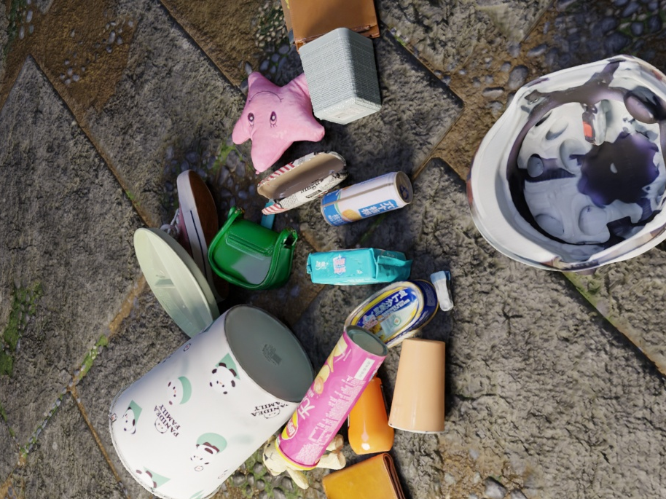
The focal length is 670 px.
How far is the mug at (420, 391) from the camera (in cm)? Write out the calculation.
Endpoints: (419, 338), (417, 433)
Actual size ~ 13.2 cm
Size in pixels = sqrt((419 - 417)**2 + (433 - 338)**2) = 95 px
Distance from the camera = focal length * actual size / size in pixels = 670 * 13.2 / 95 = 93.1 cm
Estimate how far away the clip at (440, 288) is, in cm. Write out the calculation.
Endpoints: (440, 270), (445, 311)
Actual size ~ 5.8 cm
Size in pixels = sqrt((445 - 440)**2 + (311 - 270)**2) = 41 px
Distance from the camera = focal length * actual size / size in pixels = 670 * 5.8 / 41 = 94.8 cm
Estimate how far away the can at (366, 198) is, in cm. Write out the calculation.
Endpoints: (322, 214), (411, 184)
Actual size ~ 14.0 cm
Size in pixels = sqrt((411 - 322)**2 + (214 - 184)**2) = 94 px
Distance from the camera = focal length * actual size / size in pixels = 670 * 14.0 / 94 = 99.8 cm
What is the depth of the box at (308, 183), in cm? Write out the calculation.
Endpoints: (262, 209), (345, 167)
Actual size ~ 14.6 cm
Size in pixels = sqrt((345 - 262)**2 + (209 - 167)**2) = 93 px
Distance from the camera = focal length * actual size / size in pixels = 670 * 14.6 / 93 = 105.2 cm
